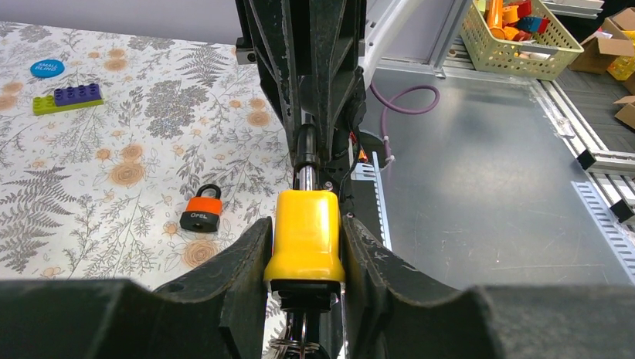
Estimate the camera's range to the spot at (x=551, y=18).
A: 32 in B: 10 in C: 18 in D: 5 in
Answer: A: 32 in
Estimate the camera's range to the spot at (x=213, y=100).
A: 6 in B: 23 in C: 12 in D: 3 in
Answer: B: 23 in
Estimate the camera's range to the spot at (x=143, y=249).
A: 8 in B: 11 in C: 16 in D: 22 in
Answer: C: 16 in
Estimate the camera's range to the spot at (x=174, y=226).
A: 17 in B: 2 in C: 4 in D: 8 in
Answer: A: 17 in
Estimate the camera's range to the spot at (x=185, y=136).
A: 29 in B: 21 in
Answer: B: 21 in
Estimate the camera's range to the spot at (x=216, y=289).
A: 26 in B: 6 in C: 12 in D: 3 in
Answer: D: 3 in
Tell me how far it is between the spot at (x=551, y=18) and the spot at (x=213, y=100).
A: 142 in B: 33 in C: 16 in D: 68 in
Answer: B: 33 in
